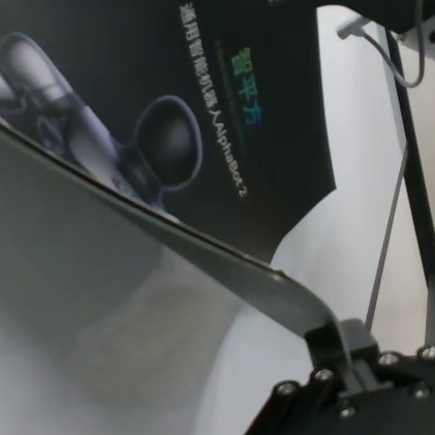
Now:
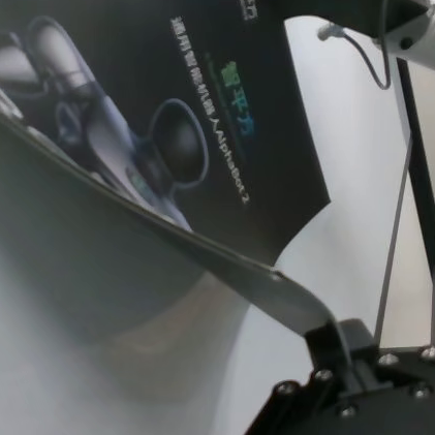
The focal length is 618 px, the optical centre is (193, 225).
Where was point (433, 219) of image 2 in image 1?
[428, 227]
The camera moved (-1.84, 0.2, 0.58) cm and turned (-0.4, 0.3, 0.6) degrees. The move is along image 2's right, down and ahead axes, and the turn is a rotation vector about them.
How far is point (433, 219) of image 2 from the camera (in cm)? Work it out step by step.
In image 1: (428, 227)
Lens distortion: small
Without the rotation = (428, 227) rotated by (0.4, -0.3, -0.6) degrees = (424, 220)
Parallax in x = 424 - 433 = -9 px, too small to triangulate
Depth by eye: about 146.7 cm
